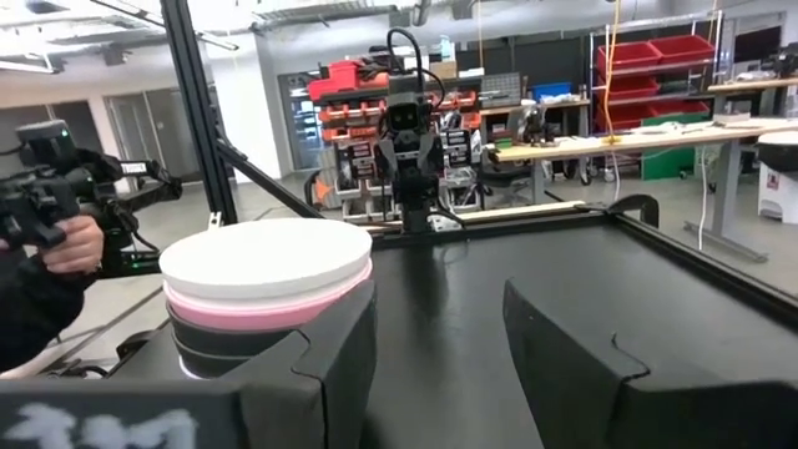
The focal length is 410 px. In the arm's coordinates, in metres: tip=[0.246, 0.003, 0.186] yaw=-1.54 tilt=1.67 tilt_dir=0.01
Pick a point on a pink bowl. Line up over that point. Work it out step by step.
Pink bowl: at (258, 318)
Where the gripper would land: below the image
Offset right in the image ≈ -0.104 m
Offset up in the image ≈ 0.120 m
Image right, in the arm's axes = (cos(yaw), sin(yaw)) = (cos(-1.54), sin(-1.54)) = (0.031, -1.000)
Image up, in the arm's axes = (-sin(yaw), cos(yaw)) = (1.000, 0.031)
Move = offset right * image right + offset up * image up = -0.104 * (0.031, -1.000) + 0.120 * (1.000, 0.031) = (0.117, 0.108) m
Target = tip + move = (0.246, 0.003) + (0.117, 0.108) = (0.363, 0.111) m
Distance to move = sqrt(0.117^2 + 0.108^2) = 0.159 m
Lined up to begin with (within 0.02 m)? 0.159 >= 0.02, so no
